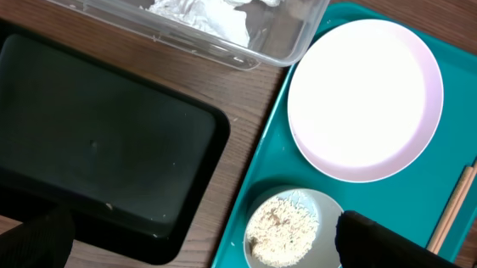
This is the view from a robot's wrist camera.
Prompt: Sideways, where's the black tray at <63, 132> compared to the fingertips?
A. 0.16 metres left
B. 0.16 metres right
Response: A.

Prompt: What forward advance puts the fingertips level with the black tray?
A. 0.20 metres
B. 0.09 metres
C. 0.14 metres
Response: A.

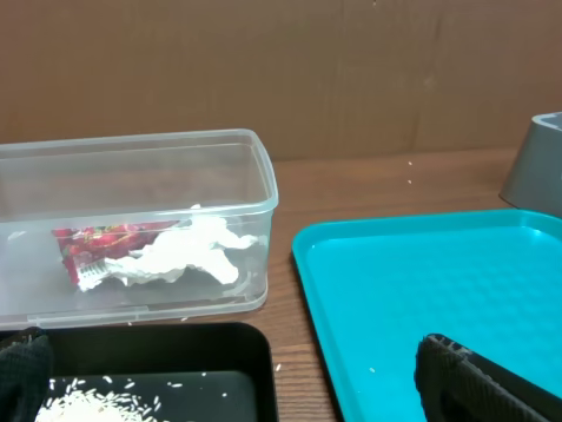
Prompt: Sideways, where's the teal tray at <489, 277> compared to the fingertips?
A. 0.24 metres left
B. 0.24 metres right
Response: B.

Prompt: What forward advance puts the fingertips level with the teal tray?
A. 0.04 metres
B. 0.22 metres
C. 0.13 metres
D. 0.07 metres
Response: B.

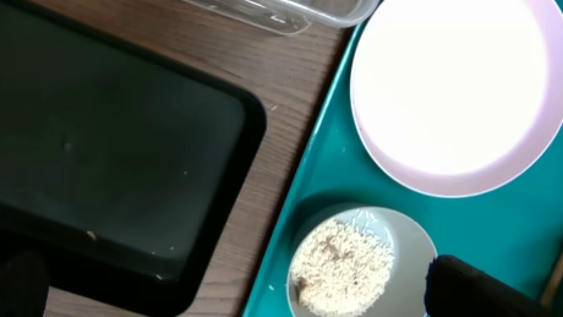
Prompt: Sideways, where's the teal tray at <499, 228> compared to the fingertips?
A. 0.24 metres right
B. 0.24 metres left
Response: A.

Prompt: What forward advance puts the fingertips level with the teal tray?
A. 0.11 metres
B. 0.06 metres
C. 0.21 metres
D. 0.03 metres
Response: C.

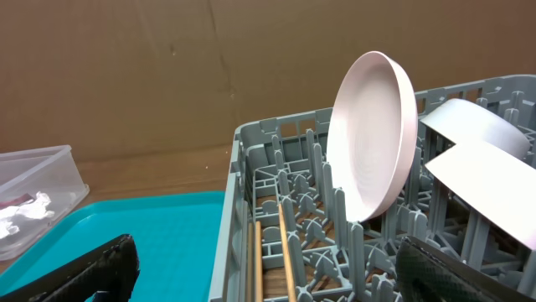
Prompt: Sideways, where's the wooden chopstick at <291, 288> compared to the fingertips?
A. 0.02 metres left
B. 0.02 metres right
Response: B.

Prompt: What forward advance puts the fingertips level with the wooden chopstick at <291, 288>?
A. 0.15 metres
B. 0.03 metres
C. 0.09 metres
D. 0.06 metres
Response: C.

